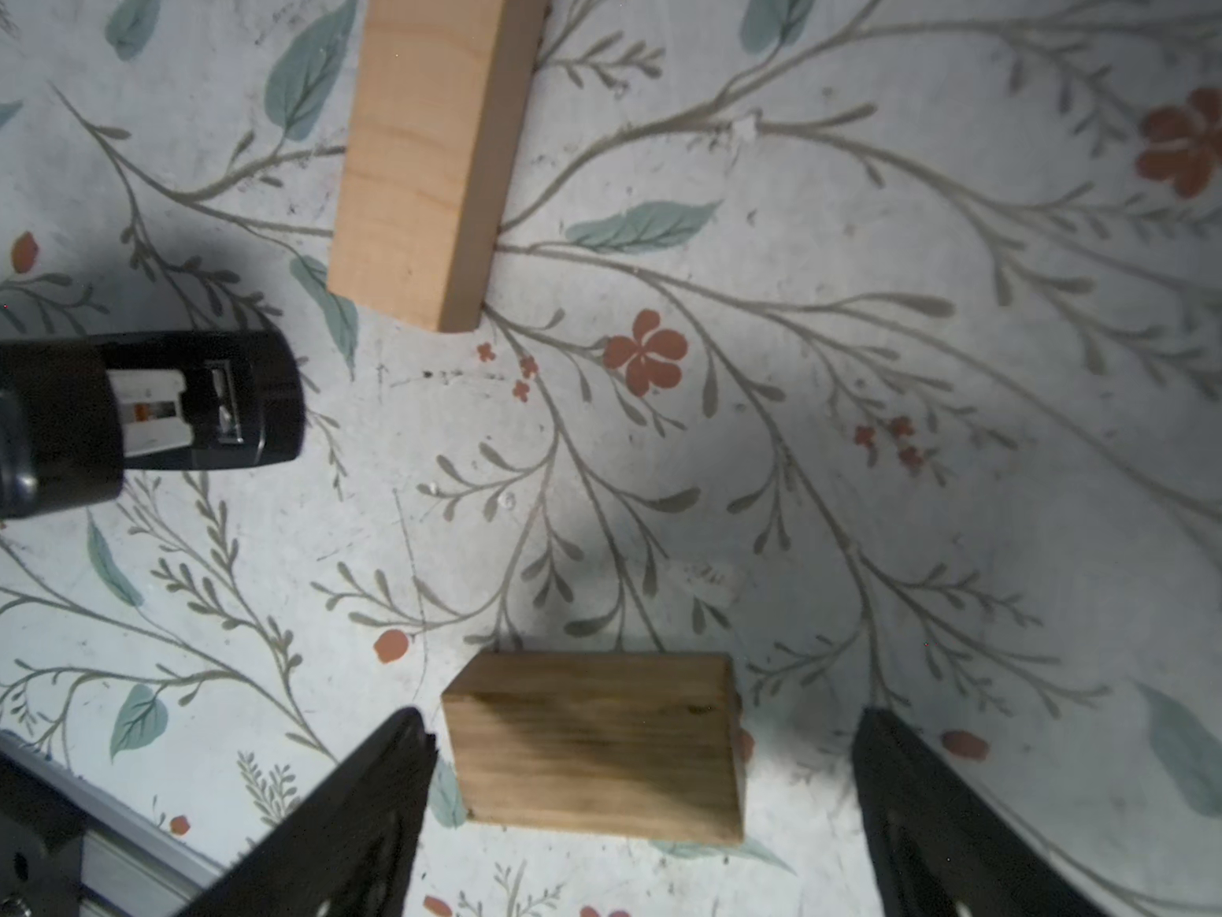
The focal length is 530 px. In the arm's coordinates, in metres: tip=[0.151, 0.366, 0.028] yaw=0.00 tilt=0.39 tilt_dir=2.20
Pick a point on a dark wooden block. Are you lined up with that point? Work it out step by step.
Dark wooden block: at (597, 744)
Going straight down, the gripper lands at: (656, 720)
Error right in the picture ≈ -0.012 m
Error up in the picture ≈ -0.007 m
Picture right, in the arm's axes = (cos(yaw), sin(yaw)) = (cos(0.00), sin(0.00)) = (1.000, 0.000)
Picture up, in the arm's axes = (-sin(yaw), cos(yaw)) = (0.000, 1.000)
Move = error right × picture right + error up × picture up = -0.012 × (1.000, 0.000) + (-0.007) × (0.000, 1.000) = (-0.012, -0.007) m
New position = tip + move = (0.151, 0.366) + (-0.012, -0.007) = (0.139, 0.359) m
Distance to move = √((-0.012)² + (-0.007)²) = 0.014 m
Lined up (within 0.02 m)? 0.014 < 0.02, so yes
